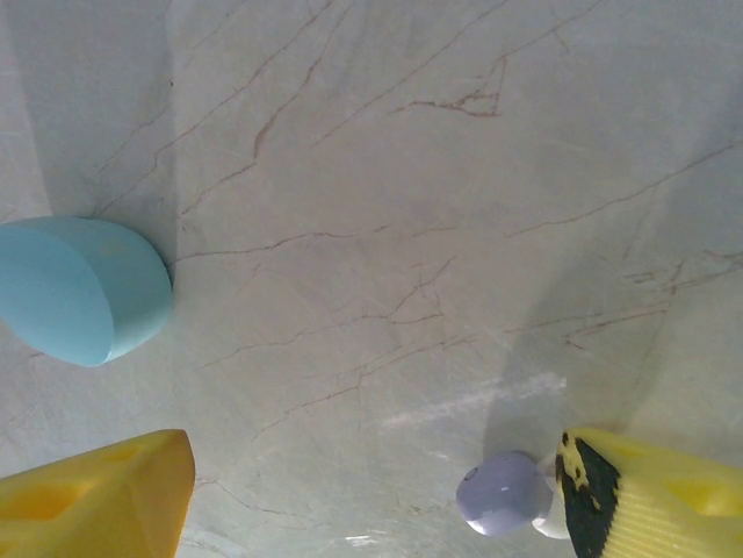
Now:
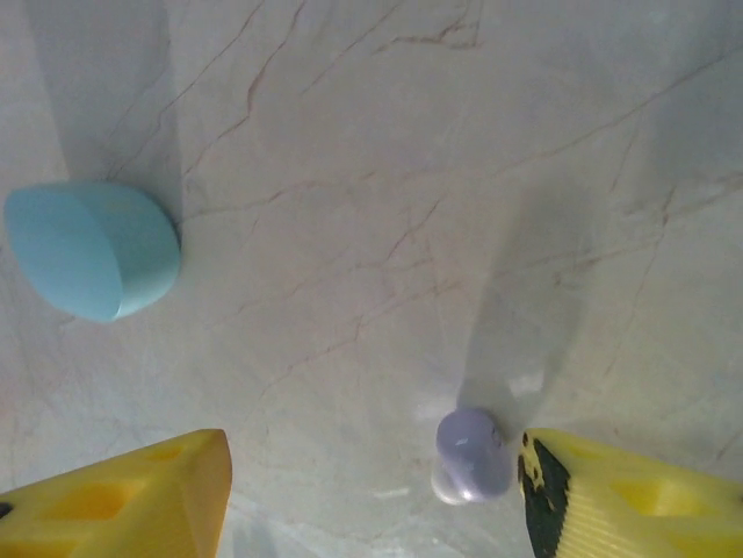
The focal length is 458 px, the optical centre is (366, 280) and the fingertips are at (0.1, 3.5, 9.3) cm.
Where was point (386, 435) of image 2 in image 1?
[386, 482]
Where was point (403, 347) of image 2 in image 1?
[408, 396]
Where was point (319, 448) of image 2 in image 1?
[314, 493]
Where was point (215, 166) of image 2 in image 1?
[215, 210]
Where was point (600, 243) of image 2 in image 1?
[611, 308]
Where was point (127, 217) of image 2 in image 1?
[119, 260]
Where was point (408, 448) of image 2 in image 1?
[407, 495]
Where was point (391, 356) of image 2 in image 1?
[395, 405]
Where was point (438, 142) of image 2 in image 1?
[453, 202]
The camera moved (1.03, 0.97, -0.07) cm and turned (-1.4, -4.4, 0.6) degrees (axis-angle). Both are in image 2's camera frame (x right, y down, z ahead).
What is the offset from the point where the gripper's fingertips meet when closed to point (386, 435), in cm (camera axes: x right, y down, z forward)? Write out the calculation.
In image 1: (386, 482)
Lens distortion: small
Corrected for the turn = (386, 482) rotated by (1.4, 4.4, -0.6) degrees = (423, 470)
Parallax in x = 423 - 386 = 37 px
Pixels from centre = 423 - 366 = 57 px
Depth = (focal length × move right - pixels from centre × move ahead) / parallax = (458 × 1.03 - 57 × (-0.07)) / 37 = (471.74 - (-3.99)) / 37 = 475.73 / 37 = 12.9 cm
Right of the camera = (x - centre x) × depth / focal length = (386 - 366) × 12.9 / 458 = 0.6 cm
Down from the camera = (y - centre y) × depth / focal length = (435 - 280) × 12.9 / 458 = 4.4 cm
Offset = (right, down, depth) - fingertips = (0.6, 4.4, 12.9) - (0.1, 3.5, 9.3) = (0.5, 0.9, 3.6) cm
Is that point where the fingertips would close? no
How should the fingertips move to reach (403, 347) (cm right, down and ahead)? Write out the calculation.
In image 1: (408, 396)
Lens distortion: small
Corrected for the turn = (408, 396) rotated by (1.4, 4.4, -0.6) degrees = (445, 385)
Parallax in x = 445 - 403 = 42 px
Pixels from centre = 445 - 366 = 79 px
Depth = (focal length × move right - pixels from centre × move ahead) / parallax = (458 × 1.03 - 79 × (-0.07)) / 42 = (471.74 - (-5.53)) / 42 = 477.27 / 42 = 11.4 cm
Right of the camera = (x - centre x) × depth / focal length = (403 - 366) × 11.4 / 458 = 0.9 cm
Down from the camera = (y - centre y) × depth / focal length = (347 - 280) × 11.4 / 458 = 1.7 cm
Offset = (right, down, depth) - fingertips = (0.9, 1.7, 11.4) - (0.1, 3.5, 9.3) = (0.8, -1.8, 2.1) cm
Is that point where the fingertips would close? no
